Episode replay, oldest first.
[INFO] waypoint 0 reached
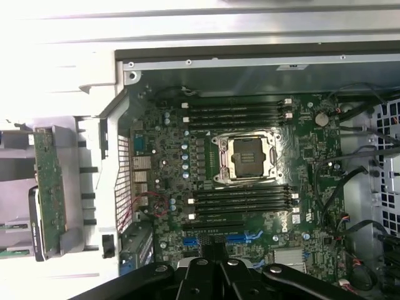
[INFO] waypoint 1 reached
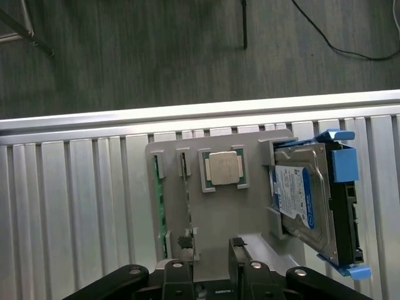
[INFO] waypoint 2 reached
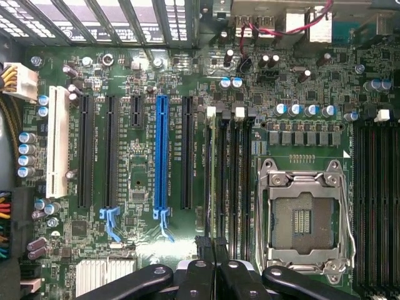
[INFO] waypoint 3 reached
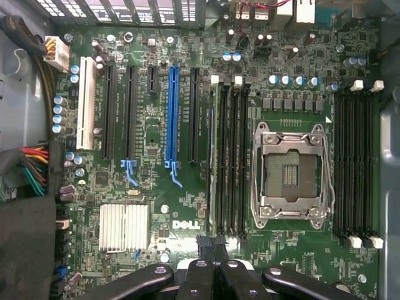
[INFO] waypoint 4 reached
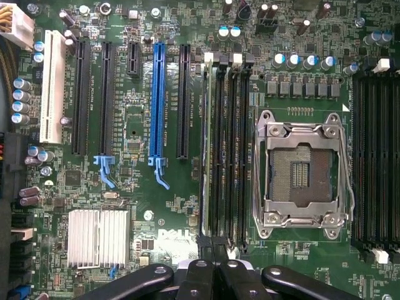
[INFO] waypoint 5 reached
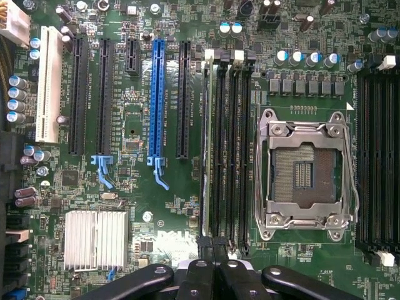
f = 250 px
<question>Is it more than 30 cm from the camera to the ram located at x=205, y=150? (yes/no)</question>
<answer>No.</answer>
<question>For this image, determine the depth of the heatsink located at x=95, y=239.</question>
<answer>Roughly 18.3 cm.</answer>
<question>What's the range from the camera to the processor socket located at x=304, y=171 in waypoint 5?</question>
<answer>Roughly 19.6 cm.</answer>
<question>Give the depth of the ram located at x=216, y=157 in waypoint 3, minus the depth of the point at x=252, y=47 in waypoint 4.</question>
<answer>3.6 cm.</answer>
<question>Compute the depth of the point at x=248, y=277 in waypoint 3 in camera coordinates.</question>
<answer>Roughly 8.9 cm.</answer>
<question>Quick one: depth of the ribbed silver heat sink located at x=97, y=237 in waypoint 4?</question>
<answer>Roughly 18.8 cm.</answer>
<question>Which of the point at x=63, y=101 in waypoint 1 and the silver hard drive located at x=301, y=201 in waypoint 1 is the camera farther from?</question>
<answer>The point at x=63, y=101 in waypoint 1.</answer>
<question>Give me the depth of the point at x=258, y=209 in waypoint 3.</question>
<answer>Roughly 24.0 cm.</answer>
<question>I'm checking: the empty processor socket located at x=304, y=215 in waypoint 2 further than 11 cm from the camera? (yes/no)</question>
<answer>Yes.</answer>
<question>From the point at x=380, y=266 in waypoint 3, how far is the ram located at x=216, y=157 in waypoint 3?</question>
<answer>Roughly 19.8 cm.</answer>
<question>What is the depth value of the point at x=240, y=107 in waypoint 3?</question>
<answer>Roughly 24.4 cm.</answer>
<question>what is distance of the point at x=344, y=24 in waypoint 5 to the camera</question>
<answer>Roughly 20.4 cm.</answer>
